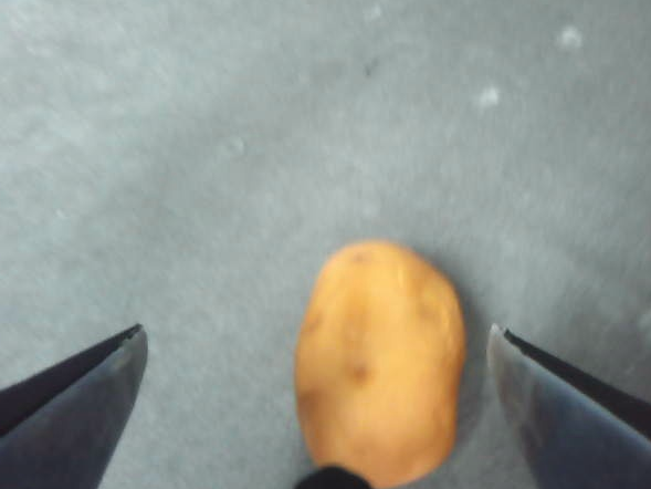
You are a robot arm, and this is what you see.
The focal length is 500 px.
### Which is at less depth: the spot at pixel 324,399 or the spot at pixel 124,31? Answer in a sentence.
It's the spot at pixel 324,399.

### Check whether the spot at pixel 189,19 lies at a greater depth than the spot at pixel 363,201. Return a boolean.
True

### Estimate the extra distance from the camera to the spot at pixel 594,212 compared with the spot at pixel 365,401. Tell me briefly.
Roughly 8 cm.

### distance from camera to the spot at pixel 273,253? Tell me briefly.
About 25 cm.

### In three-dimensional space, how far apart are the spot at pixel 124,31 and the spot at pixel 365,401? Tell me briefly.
Estimated: 35 cm.

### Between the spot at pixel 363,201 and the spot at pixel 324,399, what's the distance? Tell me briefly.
Straight line: 12 cm.

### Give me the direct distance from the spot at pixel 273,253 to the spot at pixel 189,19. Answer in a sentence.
It comes to 23 cm.

